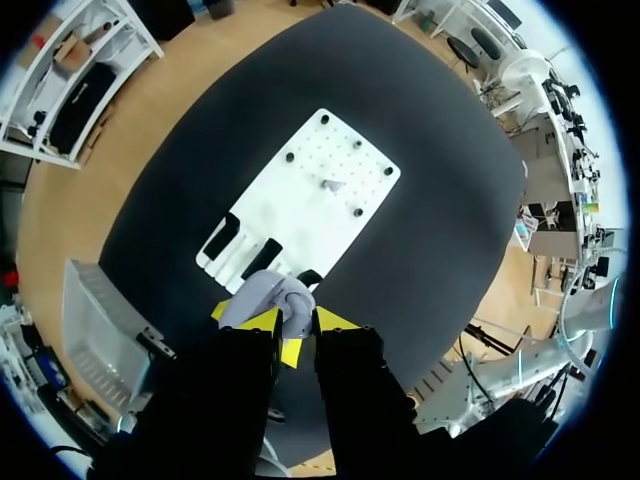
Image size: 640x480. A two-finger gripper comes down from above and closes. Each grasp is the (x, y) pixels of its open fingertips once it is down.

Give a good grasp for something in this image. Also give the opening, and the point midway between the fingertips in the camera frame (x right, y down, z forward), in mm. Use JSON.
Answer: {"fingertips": [[324, 201], [331, 176]], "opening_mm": 35, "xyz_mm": [30, -60, 280]}

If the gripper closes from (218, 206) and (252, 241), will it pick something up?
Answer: Yes

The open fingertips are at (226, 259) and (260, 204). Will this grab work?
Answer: No

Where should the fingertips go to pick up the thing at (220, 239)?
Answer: [[214, 227], [238, 247]]

